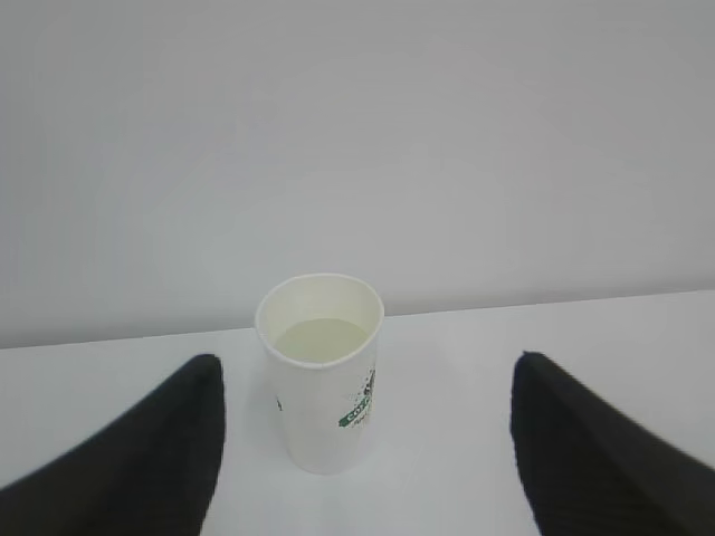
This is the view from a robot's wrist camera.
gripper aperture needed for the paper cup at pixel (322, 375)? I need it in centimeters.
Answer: around 7 cm
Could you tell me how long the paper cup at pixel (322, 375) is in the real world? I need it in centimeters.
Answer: around 13 cm
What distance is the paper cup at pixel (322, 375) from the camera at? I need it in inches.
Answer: around 12 in
